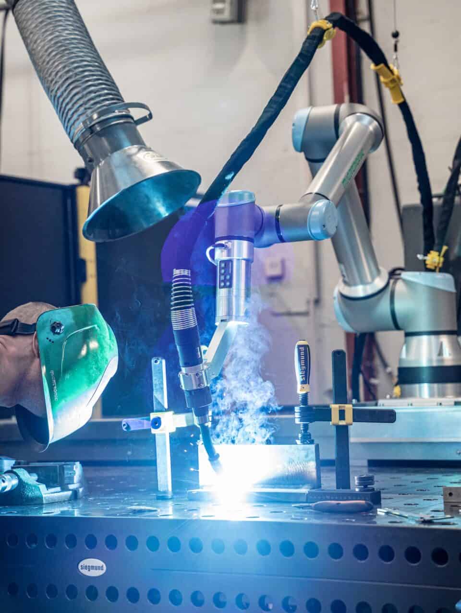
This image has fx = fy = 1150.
Input: how far away is the clamp handle located at (302, 366) from the camera in this shot
Output: Looks like 264 cm.
Input: Say the depth of the surface at (26, 493).
Output: It's 275 cm away.
Input: the depth at the black clamp post located at (341, 430)?
Output: The black clamp post located at (341, 430) sits about 257 cm away.
Input: In this picture, how far from the camera is the surface at (181, 461)?
Output: Approximately 310 cm.
Input: Estimate how far from the lens the surface at (78, 378) is.
Output: Close to 260 cm.
Input: Distance of the surface at (50, 8) from the lens?
Output: 297 cm or so.
Input: Tell me the distance between the clamp handle located at (302, 366) and the surface at (78, 378).
Output: About 51 cm.
